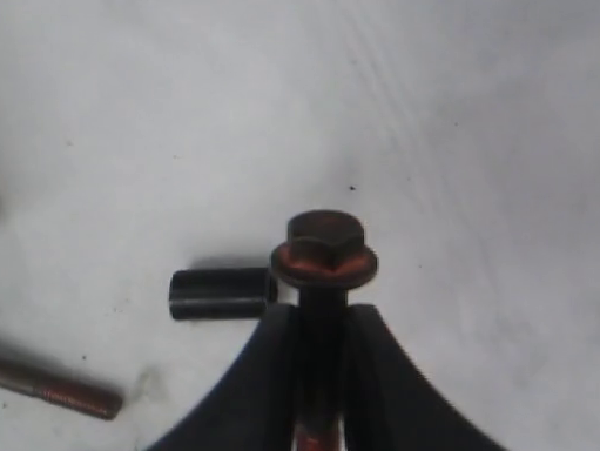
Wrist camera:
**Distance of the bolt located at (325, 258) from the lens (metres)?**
Around 0.101 m

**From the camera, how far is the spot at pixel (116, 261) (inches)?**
Around 8.2 in

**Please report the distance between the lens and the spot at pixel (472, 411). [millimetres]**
Around 195 mm

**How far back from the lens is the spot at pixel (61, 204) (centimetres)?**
Around 20.9 cm

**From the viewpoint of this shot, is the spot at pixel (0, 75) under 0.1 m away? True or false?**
False

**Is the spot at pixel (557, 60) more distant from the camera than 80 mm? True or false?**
True

